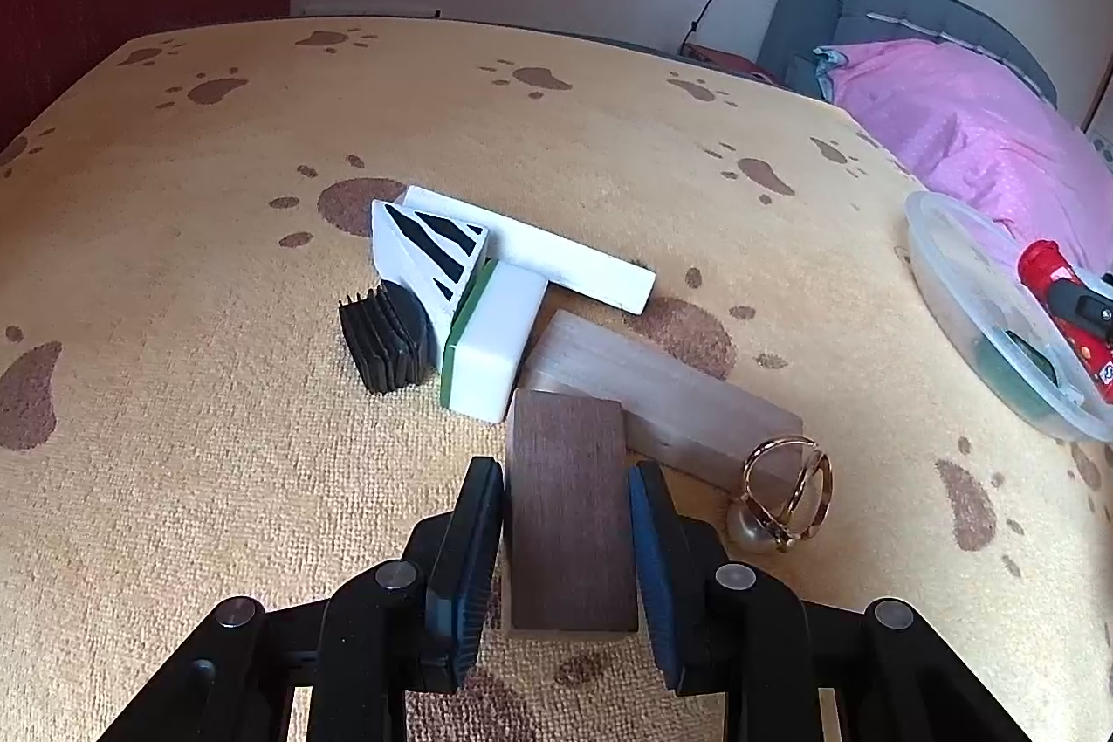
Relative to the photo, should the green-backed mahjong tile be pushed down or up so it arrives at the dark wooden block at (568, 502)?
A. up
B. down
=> B
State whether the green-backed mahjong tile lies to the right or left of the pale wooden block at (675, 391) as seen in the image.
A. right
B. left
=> B
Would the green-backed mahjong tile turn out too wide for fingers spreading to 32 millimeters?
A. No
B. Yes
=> A
